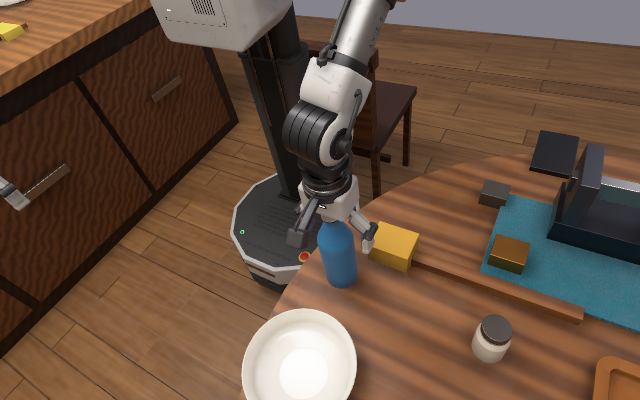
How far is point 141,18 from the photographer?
5.781 feet

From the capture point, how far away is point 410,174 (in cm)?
201.7

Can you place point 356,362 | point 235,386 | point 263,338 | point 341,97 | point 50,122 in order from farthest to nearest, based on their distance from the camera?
1. point 50,122
2. point 235,386
3. point 263,338
4. point 356,362
5. point 341,97

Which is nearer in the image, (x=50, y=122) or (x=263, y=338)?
(x=263, y=338)

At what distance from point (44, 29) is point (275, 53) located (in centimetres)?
111.6

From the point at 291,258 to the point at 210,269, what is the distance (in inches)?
21.02

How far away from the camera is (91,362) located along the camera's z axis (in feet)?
5.155

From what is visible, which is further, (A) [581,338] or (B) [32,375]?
(B) [32,375]

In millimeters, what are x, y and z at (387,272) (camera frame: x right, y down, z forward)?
(143, 153, 807)

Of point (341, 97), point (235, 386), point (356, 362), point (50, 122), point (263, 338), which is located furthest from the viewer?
point (50, 122)

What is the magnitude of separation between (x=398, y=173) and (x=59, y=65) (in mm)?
1596

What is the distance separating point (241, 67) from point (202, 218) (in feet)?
5.127

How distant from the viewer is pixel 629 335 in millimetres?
659

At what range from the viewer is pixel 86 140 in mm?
1683

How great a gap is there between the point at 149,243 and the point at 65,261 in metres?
0.364

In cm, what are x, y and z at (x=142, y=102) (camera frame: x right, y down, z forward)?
(-87.1, -47.9, 187.1)

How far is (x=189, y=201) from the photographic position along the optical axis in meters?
2.122

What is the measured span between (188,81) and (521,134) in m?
1.848

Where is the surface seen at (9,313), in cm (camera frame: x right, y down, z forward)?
(-130.7, 47.8, 160.4)

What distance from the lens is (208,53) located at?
2.165 m

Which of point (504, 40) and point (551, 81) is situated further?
point (504, 40)

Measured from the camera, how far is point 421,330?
0.715 m

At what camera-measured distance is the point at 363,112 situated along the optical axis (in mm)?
1364
